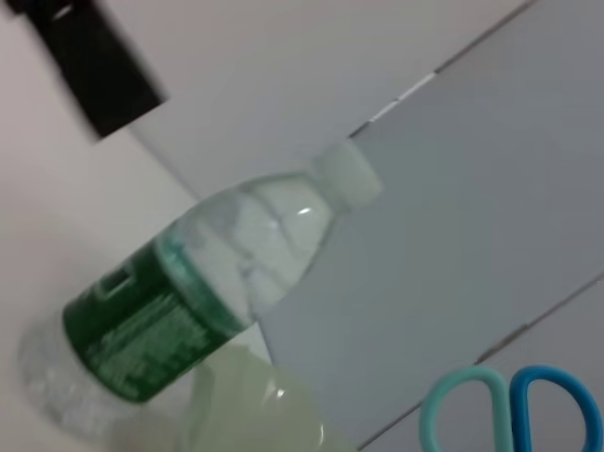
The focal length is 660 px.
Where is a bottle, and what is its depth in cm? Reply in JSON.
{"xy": [221, 266], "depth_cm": 28.5}
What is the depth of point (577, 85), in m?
0.670
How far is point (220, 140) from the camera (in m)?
0.785
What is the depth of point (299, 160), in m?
0.829
